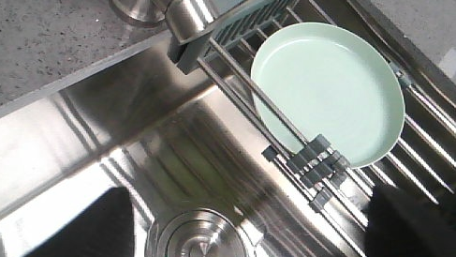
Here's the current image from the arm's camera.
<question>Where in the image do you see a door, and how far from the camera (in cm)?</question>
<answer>not in frame</answer>
